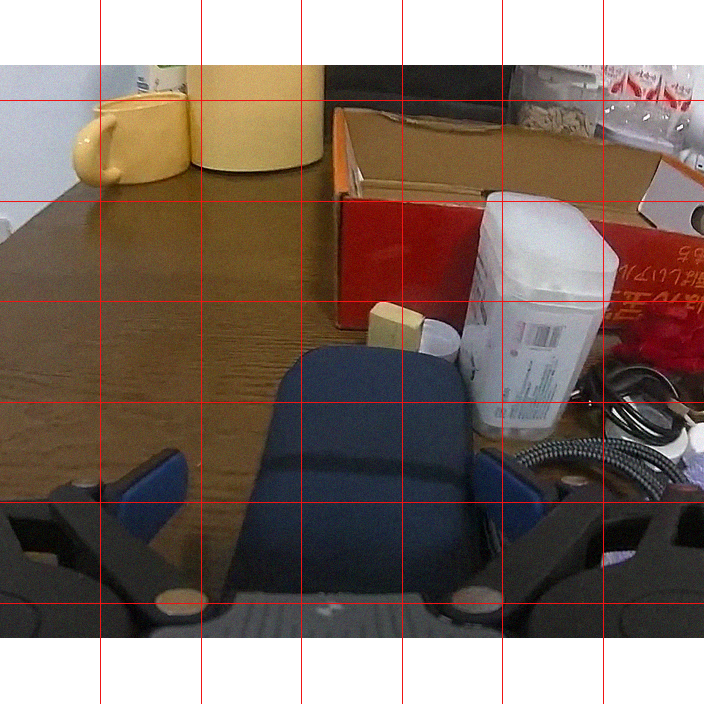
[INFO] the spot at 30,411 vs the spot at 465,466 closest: the spot at 465,466
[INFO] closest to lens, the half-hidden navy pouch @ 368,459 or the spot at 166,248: the half-hidden navy pouch @ 368,459
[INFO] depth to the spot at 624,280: 234 mm
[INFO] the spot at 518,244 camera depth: 165 mm
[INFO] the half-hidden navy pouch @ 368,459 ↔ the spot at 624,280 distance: 172 mm
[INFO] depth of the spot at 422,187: 431 mm
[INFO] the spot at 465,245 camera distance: 219 mm
